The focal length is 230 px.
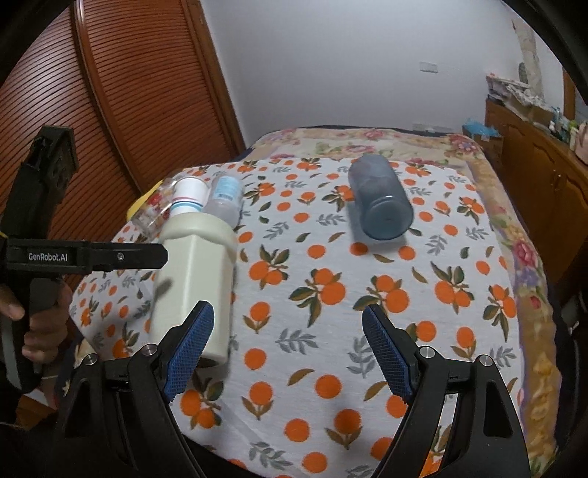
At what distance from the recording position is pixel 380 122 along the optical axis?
5.833 feet

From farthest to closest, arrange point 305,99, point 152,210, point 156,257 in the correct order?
point 305,99 → point 152,210 → point 156,257

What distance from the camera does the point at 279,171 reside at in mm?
418

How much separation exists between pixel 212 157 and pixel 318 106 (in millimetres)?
1265

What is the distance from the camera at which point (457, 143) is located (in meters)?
0.900

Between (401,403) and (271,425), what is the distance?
0.345 ft

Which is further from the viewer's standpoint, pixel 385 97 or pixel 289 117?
pixel 289 117

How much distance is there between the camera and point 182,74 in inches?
33.66

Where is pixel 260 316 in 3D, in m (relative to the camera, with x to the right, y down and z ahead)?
(-0.027, 0.072, 0.215)

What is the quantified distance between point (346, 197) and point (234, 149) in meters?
1.288

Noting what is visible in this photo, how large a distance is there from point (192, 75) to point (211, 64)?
0.192 meters

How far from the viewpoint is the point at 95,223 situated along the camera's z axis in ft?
2.123

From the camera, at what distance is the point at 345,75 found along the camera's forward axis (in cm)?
155.4

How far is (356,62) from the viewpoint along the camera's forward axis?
4.683 ft

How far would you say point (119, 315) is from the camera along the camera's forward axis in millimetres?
244

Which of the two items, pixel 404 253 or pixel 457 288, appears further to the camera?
pixel 404 253

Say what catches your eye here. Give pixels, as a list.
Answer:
- slatted door (110,110)

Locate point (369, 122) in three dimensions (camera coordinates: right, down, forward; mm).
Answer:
(766, -1143, 1816)
